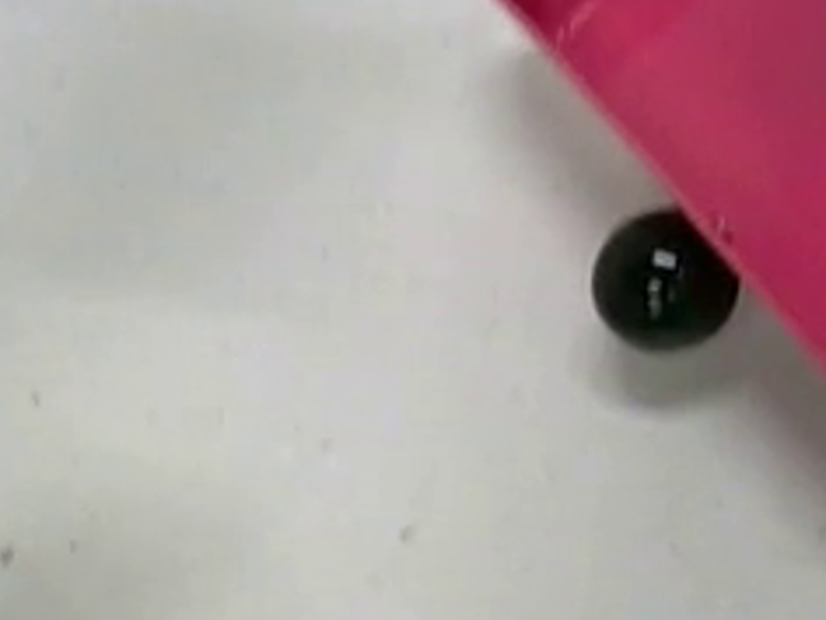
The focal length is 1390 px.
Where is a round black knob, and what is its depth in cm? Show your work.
Location: (666, 292)
Endpoints: (610, 236), (709, 335)
Size in pixels = sqrt((709 - 610)^2 + (335 - 236)^2) = 140 px
Physical size: about 2.9 cm
Depth = focal length * physical size / size in pixels = 1390 * 2.9 / 140 = 28.8 cm
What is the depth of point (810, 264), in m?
0.291
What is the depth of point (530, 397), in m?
0.323
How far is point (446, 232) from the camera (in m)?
0.344
